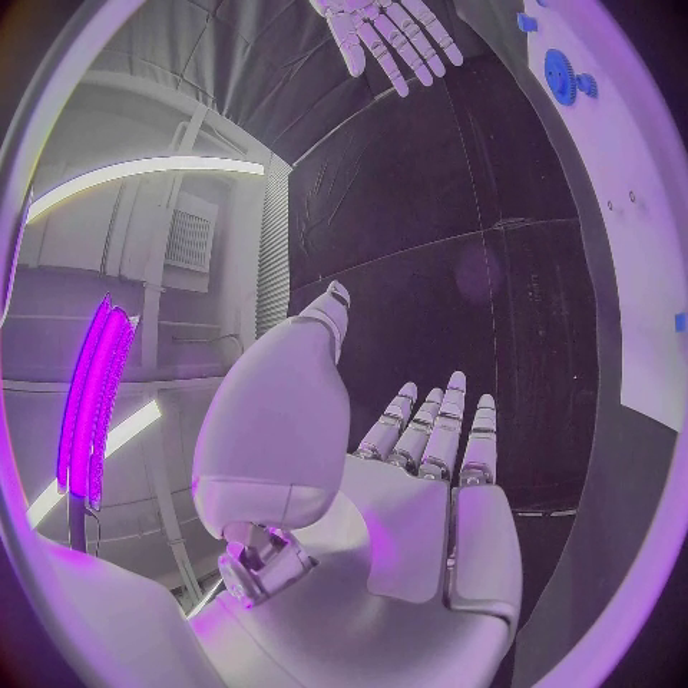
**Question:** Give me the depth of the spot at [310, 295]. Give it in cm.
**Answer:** 100.5 cm.

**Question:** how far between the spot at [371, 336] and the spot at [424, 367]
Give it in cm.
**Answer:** 23.8 cm.

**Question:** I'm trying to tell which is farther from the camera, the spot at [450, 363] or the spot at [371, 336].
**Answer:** The spot at [371, 336].

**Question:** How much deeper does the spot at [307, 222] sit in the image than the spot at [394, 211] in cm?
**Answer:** 31.5 cm.

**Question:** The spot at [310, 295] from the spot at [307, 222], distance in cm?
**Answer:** 36.2 cm.

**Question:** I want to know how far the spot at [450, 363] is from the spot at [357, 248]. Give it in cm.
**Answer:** 55.0 cm.

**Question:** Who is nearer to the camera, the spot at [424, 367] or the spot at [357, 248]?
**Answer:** The spot at [424, 367].

